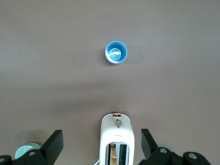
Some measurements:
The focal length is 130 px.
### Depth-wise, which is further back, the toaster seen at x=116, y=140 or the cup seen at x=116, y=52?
cup

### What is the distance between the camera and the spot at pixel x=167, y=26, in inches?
22.9

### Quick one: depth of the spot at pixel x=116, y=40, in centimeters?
59.2

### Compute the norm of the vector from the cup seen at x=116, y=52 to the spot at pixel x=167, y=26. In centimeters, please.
25.4

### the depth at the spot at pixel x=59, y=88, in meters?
0.627

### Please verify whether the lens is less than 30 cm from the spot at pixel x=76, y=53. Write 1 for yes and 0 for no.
0

